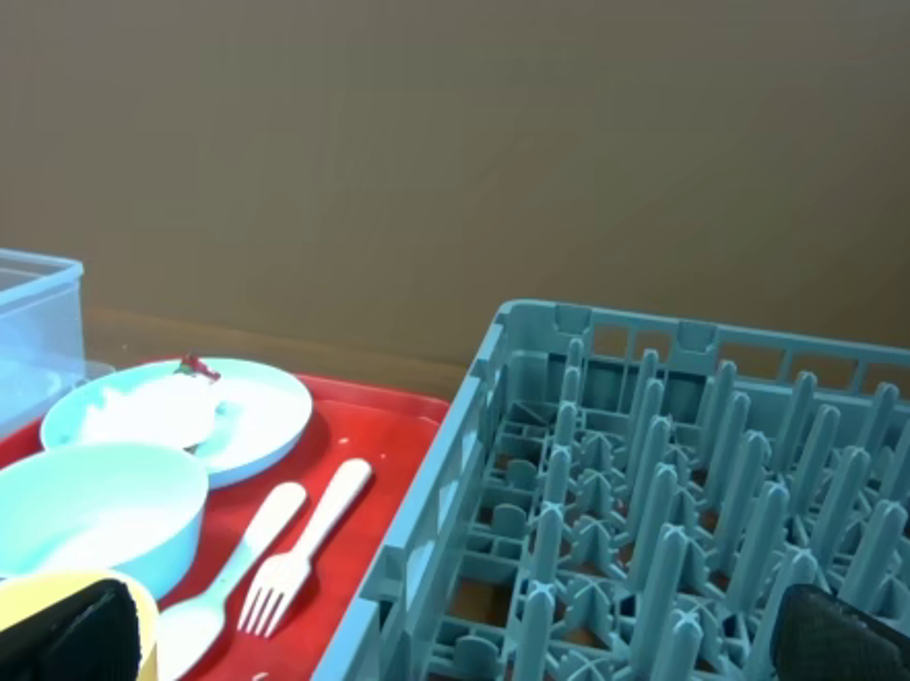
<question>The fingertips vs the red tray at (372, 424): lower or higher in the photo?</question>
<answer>lower</answer>
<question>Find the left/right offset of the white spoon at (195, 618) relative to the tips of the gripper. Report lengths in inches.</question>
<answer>5.1 in left</answer>
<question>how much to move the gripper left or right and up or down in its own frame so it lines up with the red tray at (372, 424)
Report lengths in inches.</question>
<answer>2.7 in left, 7.4 in down</answer>
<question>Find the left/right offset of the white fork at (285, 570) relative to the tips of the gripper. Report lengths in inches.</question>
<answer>3.7 in left</answer>
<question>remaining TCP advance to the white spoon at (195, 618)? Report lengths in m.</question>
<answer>0.175 m</answer>
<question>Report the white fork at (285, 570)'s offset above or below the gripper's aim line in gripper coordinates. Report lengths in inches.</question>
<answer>7.0 in down</answer>
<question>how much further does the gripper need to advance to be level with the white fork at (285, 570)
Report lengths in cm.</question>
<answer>21.1 cm</answer>
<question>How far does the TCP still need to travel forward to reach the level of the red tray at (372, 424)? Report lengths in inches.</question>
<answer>15.5 in</answer>
